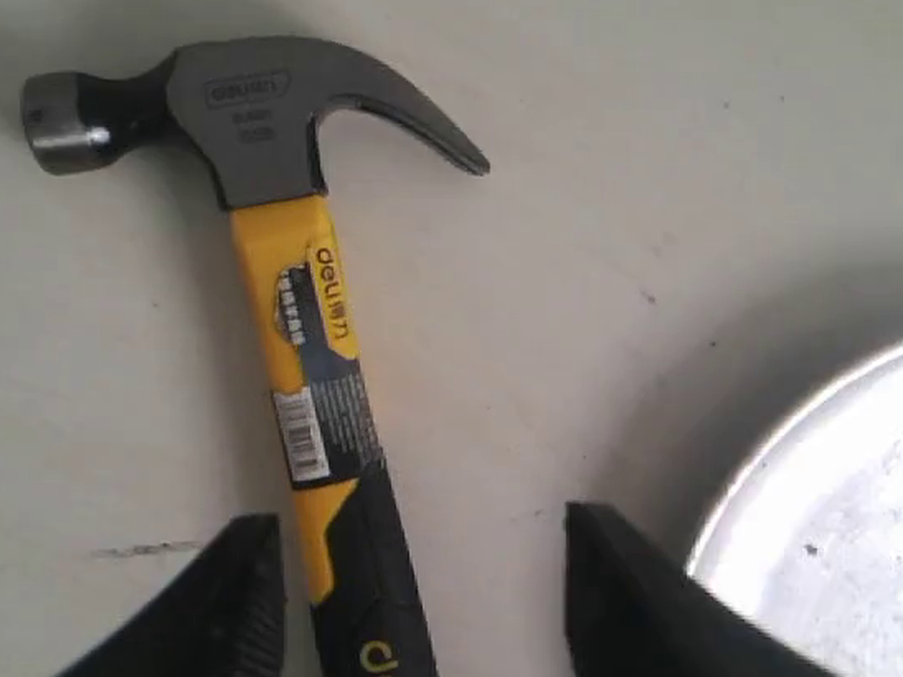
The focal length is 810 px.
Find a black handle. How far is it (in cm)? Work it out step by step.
Position in the image: (372, 633)
Edge pixels: (319, 646), (424, 623)
Span in the image = √((424 - 319)² + (646 - 623)²) = 107 px
True span ≈ 2.8 cm
Depth = focal length × true span / span in the image = 810 × 2.8 / 107 = 21.2 cm
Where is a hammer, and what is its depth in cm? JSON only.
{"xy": [246, 101], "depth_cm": 18.7}
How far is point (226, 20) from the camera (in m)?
0.213
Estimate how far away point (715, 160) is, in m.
0.231
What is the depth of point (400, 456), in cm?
22.9
